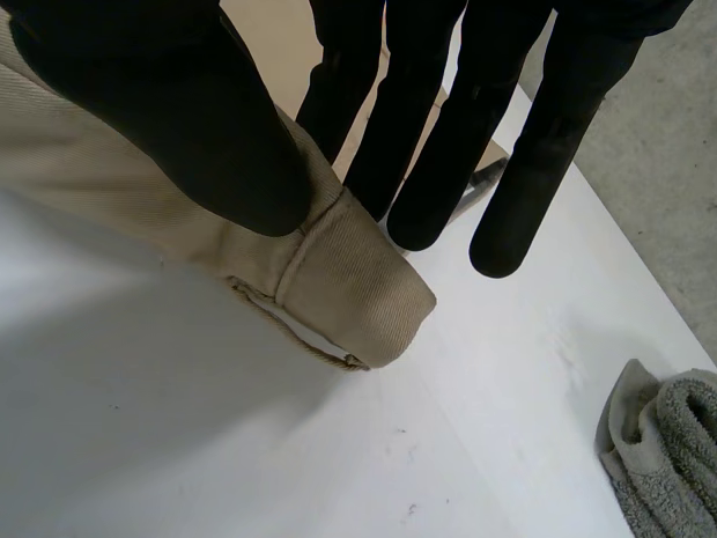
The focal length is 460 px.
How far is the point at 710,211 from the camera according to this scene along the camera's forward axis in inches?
23.16

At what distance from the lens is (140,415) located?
15.7cm

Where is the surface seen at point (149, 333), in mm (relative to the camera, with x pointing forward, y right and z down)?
(172, -79, 25)

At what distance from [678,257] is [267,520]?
66.9 cm

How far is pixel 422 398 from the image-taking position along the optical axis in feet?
0.80

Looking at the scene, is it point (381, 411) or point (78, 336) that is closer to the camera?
point (78, 336)

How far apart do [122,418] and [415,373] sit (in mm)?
148

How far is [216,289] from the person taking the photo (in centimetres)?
19.9

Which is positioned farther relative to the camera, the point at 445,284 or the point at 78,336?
the point at 445,284

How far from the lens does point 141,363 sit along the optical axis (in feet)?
0.54

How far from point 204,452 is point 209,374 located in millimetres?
29

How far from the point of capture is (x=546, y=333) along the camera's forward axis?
1.175 feet

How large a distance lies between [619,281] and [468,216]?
0.28 meters

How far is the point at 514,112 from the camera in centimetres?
59.2

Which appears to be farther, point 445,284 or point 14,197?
point 445,284

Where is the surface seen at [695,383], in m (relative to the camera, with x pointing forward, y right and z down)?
(0.317, 0.235, 0.080)

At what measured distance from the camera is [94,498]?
13.9cm

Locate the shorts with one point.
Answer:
(338, 278)
